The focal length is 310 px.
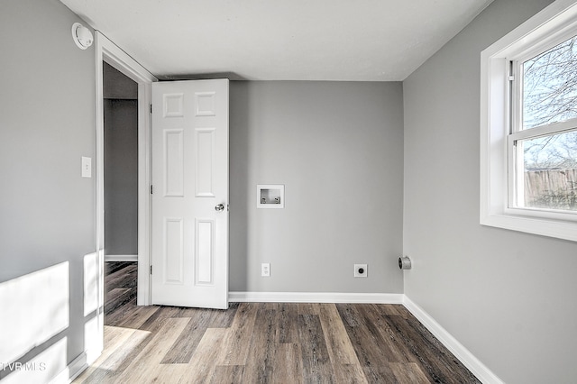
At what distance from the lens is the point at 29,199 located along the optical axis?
1.54 m

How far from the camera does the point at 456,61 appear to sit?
2.12 meters

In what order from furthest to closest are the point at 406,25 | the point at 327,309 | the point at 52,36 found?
the point at 327,309 > the point at 406,25 > the point at 52,36

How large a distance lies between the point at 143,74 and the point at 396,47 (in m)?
2.16

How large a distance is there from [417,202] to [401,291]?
3.14 feet

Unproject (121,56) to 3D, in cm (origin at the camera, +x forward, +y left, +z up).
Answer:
(235, 129, 104)

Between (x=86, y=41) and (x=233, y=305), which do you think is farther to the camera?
(x=233, y=305)

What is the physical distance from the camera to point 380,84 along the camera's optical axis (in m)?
3.07

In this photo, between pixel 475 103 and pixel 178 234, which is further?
pixel 178 234

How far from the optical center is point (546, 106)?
1.54 meters

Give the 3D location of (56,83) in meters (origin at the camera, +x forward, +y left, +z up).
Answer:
(1.71, 1.30, 0.61)

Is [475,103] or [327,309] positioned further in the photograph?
[327,309]

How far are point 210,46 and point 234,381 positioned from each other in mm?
2307

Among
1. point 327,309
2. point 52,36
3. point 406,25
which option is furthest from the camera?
point 327,309

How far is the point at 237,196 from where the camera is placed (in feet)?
10.1

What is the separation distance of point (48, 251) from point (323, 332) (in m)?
1.93

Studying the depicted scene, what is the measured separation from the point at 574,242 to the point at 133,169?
16.1ft

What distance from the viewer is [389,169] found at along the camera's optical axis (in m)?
3.07

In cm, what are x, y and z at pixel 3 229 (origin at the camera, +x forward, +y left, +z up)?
(141, 132, -17)

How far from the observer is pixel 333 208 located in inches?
121

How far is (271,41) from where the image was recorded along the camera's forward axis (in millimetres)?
2240

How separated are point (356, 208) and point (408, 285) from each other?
883mm

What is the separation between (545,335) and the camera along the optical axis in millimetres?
1413
